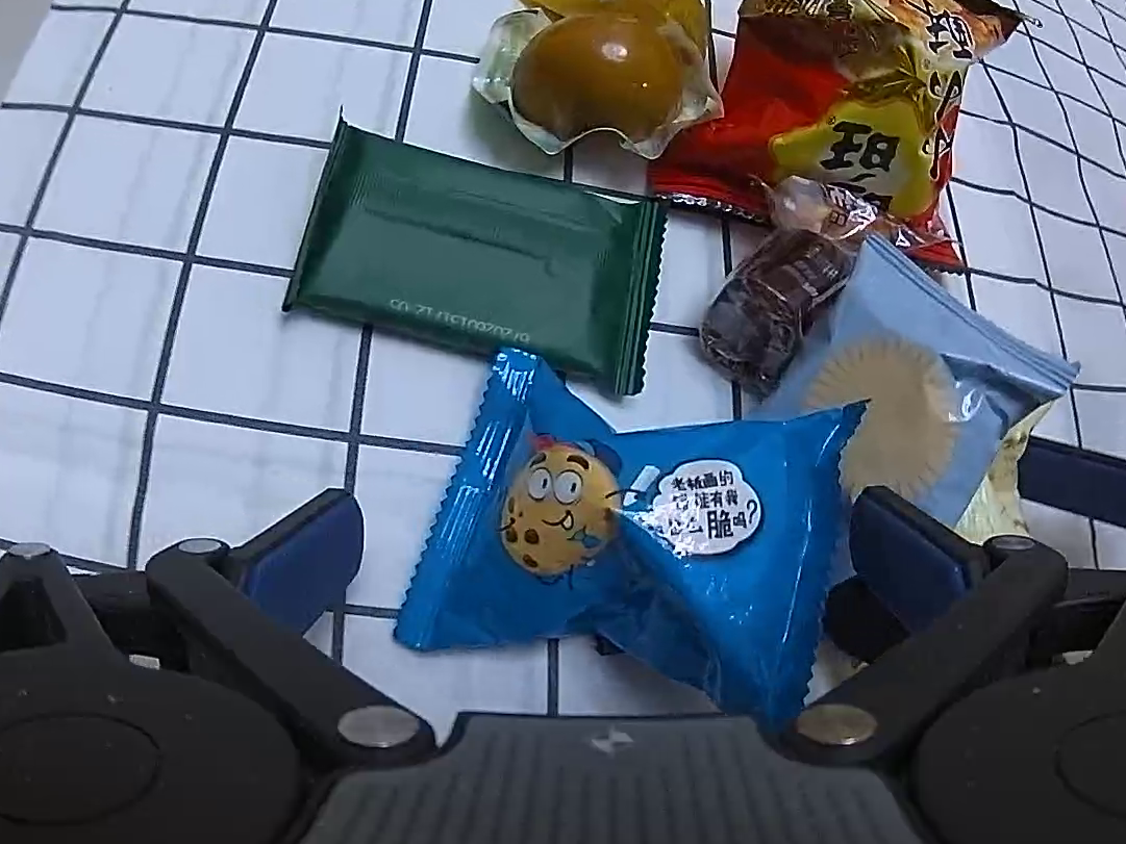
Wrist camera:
Which half of the frame is the worse place to drop a tool that must not touch the part of the red-orange chip bag seen at 856,47, left or right?
right
If this photo were flipped vertically, which side would the red-orange chip bag seen at 856,47 be on, left or right?
right
